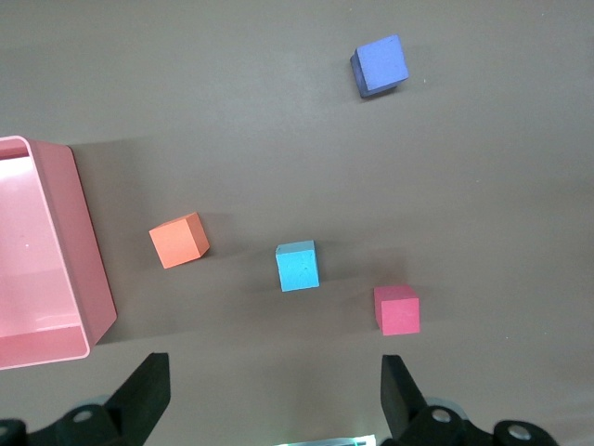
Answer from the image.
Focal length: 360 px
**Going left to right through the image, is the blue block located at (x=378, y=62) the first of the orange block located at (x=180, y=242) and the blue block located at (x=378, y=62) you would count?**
No.

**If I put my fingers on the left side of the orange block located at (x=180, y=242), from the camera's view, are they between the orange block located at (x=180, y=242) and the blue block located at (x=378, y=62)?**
No.

